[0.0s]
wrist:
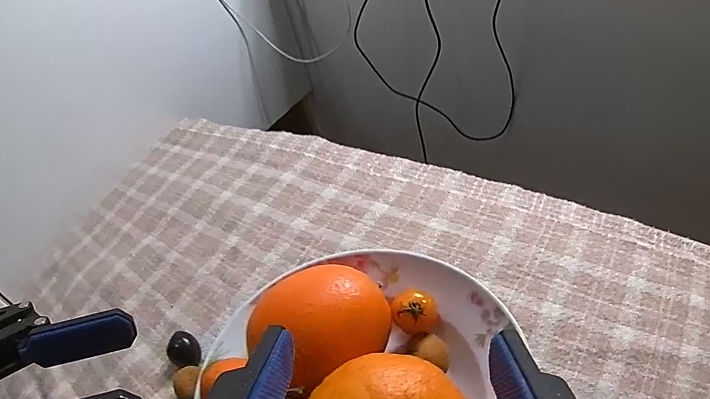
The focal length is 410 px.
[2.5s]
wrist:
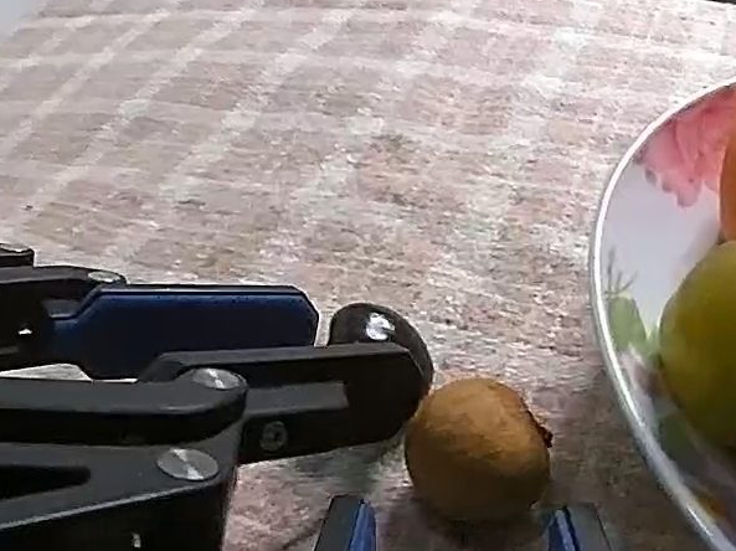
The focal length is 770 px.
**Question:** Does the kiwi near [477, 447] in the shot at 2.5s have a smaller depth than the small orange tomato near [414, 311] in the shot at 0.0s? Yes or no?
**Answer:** Yes

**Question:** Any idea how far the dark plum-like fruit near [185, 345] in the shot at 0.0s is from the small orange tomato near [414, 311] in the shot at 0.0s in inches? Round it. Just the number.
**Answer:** 6

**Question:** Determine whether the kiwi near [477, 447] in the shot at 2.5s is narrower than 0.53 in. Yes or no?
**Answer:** No

